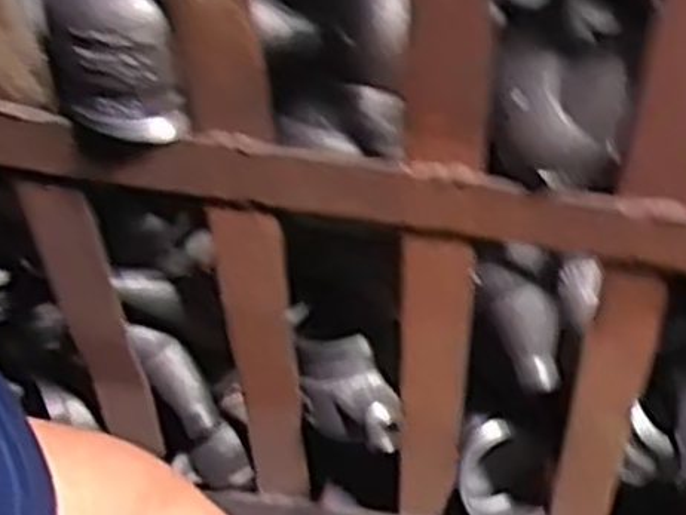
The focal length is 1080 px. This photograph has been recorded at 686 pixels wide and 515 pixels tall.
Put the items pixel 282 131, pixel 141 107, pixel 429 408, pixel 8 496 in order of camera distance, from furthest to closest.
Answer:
pixel 429 408, pixel 282 131, pixel 141 107, pixel 8 496

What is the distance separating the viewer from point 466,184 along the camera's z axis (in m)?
0.54

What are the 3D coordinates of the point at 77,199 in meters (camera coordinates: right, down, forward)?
(-0.145, -0.032, 0.626)

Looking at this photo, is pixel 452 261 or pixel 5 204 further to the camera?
pixel 5 204

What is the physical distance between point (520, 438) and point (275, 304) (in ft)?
0.70

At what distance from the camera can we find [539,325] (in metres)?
0.61

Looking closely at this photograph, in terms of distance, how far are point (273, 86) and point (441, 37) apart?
0.19 metres

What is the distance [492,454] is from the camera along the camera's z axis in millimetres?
784

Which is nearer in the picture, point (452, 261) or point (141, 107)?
point (141, 107)

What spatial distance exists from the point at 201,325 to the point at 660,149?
338 mm

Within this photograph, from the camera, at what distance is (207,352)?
736 mm

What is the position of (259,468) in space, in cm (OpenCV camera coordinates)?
(-6.1, 15.7, 81.8)

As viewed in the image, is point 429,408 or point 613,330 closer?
point 613,330

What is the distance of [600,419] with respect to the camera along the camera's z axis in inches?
26.61

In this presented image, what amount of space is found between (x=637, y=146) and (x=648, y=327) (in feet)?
0.47

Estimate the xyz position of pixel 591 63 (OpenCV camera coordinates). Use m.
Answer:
(0.117, -0.092, 0.498)

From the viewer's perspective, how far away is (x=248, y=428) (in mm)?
790

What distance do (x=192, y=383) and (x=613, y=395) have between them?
278 mm

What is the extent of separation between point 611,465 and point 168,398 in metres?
0.30

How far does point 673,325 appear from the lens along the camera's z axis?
0.65m

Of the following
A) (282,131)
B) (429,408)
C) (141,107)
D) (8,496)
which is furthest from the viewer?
(429,408)

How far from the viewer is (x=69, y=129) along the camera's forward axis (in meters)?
0.57

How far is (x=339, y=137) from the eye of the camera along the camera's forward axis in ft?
1.88
